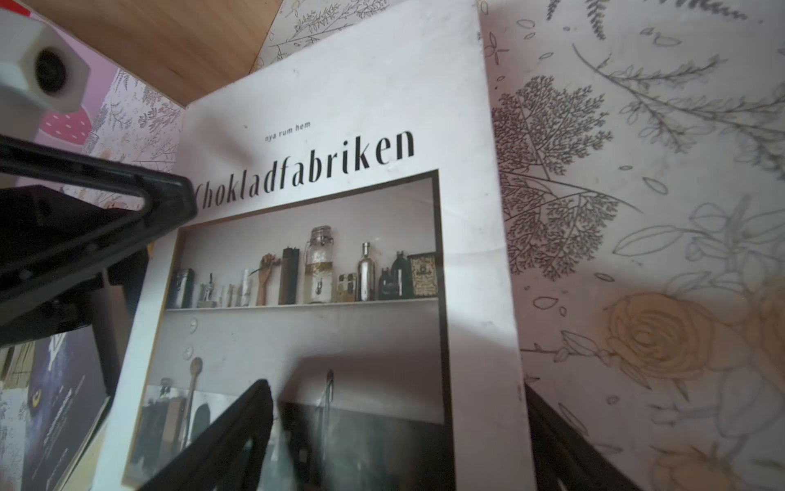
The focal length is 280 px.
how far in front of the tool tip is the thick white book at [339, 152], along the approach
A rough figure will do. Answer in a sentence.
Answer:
The forward distance from the fingertips along the tool axis to the thick white book at [339, 152] is 6 cm.
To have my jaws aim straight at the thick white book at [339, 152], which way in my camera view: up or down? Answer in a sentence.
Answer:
In image space, the end effector points at the thick white book at [339, 152] after moving up.
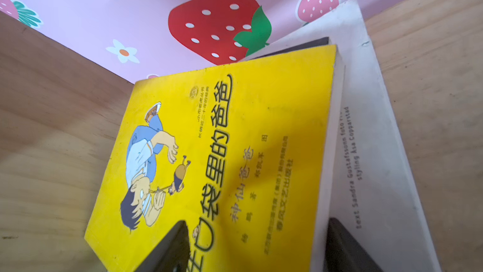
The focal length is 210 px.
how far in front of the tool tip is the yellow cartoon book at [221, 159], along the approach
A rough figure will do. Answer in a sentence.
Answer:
The forward distance from the fingertips along the tool axis to the yellow cartoon book at [221, 159] is 3 cm.
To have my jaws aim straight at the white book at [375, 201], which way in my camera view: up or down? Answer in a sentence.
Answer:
In image space, the end effector points at the white book at [375, 201] after moving up.
